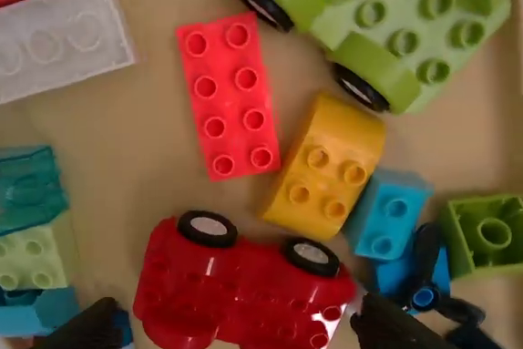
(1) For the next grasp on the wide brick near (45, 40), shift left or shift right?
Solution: Left
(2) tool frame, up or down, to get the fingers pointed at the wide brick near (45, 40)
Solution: Up
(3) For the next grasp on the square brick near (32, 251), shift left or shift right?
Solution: Left
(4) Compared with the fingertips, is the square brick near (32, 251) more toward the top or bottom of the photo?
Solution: Top
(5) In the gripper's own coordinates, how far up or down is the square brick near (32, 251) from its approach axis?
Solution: Down 0.025m
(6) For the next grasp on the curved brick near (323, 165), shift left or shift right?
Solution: Right
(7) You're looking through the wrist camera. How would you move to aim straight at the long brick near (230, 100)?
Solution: Left 0.004m / up 0.040m
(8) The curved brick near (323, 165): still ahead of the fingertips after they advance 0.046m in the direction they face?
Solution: Yes
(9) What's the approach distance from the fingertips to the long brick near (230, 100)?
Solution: Roughly 0.074m
